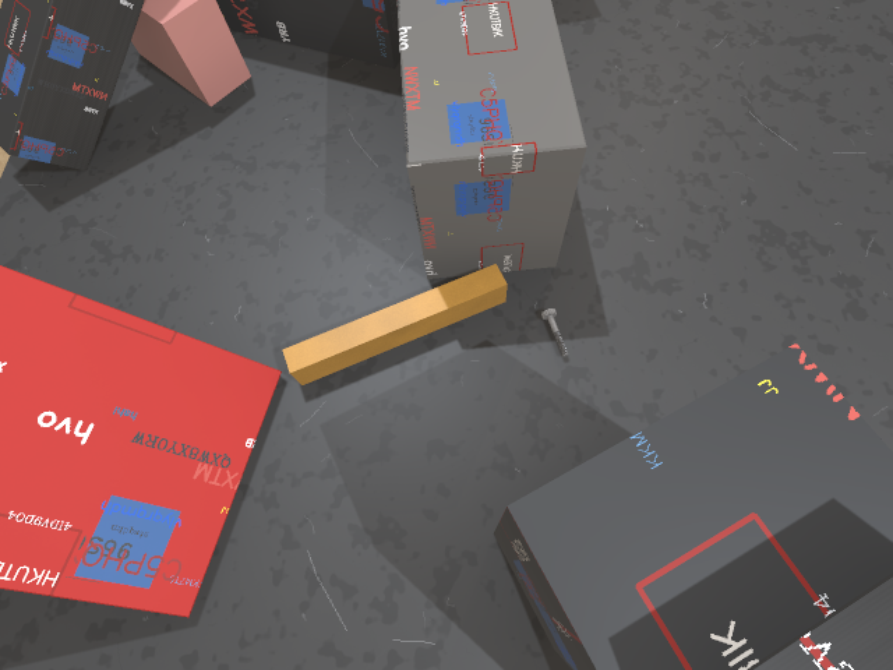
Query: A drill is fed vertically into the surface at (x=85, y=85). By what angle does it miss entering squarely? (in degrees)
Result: Roughly 90 degrees.
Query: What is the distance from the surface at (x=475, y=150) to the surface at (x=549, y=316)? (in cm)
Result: Roughly 10 cm.
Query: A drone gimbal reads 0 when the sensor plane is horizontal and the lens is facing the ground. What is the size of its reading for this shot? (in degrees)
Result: Roughly 24 degrees.
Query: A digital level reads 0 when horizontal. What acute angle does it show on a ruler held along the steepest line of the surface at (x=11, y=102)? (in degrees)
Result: Roughly 34 degrees.
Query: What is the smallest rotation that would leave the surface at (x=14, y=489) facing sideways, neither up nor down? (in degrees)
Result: Roughly 54 degrees.
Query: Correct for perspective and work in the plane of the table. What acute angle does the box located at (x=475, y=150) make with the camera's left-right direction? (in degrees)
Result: Roughly 86 degrees.
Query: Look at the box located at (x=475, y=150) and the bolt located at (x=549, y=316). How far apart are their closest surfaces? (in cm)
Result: Roughly 3 cm.
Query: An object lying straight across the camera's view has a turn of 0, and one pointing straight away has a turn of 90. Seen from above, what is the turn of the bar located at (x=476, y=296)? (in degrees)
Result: Roughly 23 degrees.
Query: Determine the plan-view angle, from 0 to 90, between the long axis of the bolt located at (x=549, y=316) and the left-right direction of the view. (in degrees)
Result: Roughly 74 degrees.
